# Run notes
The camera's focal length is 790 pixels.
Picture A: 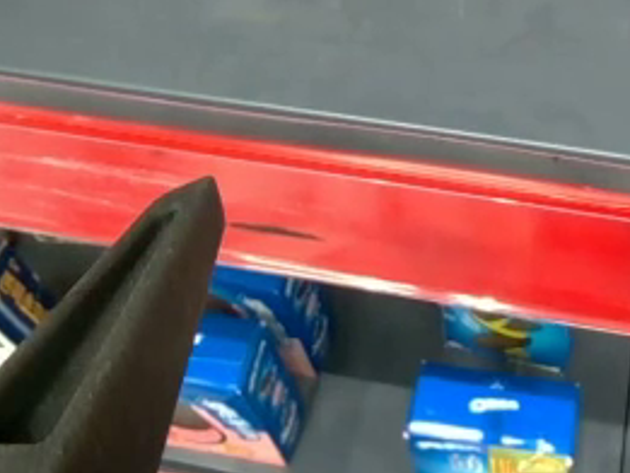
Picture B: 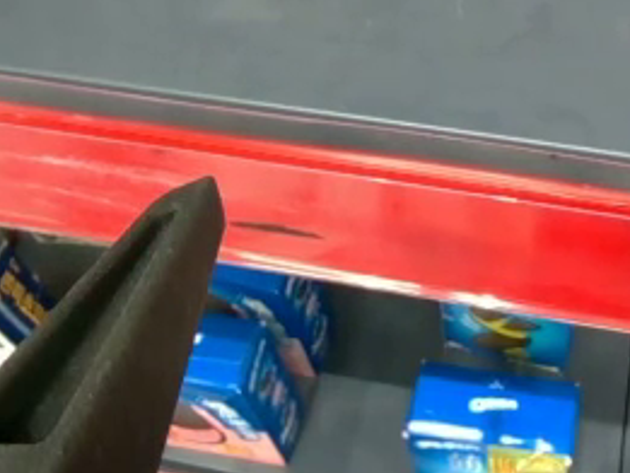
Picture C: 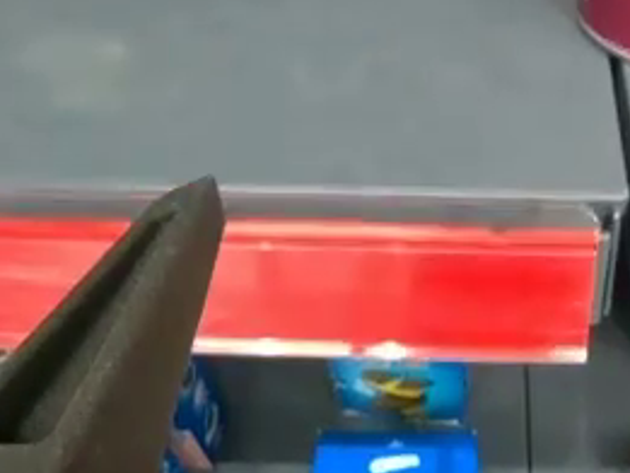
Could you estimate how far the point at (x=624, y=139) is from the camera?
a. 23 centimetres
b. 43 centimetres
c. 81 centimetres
a
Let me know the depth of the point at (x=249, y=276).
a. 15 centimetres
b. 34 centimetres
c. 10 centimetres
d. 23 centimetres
d
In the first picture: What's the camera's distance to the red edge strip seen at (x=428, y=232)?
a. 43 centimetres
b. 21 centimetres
b
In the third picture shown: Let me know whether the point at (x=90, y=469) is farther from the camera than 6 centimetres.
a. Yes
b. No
a
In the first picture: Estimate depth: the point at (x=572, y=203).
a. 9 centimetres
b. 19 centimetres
b
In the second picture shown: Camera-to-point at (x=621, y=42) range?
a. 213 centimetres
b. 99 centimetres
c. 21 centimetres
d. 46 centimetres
c
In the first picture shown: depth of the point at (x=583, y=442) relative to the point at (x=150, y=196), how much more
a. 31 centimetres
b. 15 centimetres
a
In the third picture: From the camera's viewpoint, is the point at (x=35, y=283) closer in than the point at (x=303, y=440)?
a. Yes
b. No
a
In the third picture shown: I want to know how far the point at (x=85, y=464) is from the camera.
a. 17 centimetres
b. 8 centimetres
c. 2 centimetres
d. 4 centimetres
b
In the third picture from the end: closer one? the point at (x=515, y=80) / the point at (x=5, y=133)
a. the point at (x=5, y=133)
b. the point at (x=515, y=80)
b
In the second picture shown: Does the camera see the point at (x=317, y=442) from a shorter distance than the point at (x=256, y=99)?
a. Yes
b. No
b
